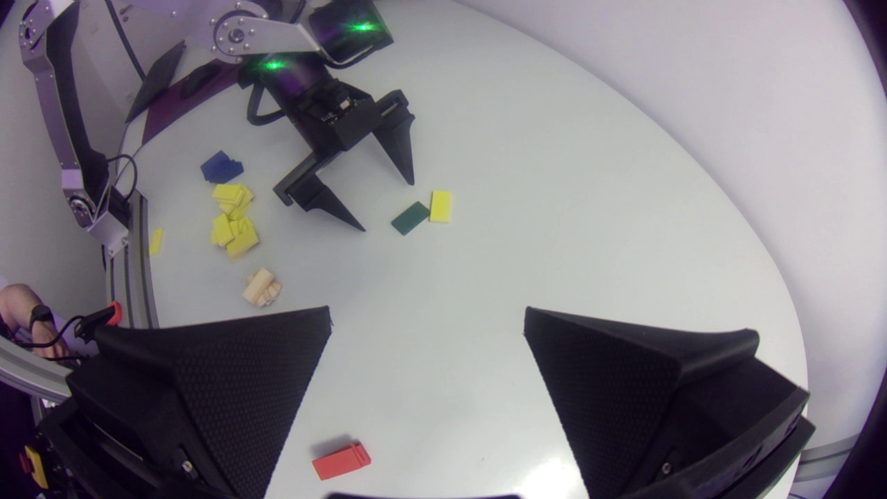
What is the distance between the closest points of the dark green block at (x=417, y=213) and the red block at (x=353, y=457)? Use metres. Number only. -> 0.224
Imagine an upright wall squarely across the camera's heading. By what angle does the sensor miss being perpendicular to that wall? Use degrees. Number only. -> 27
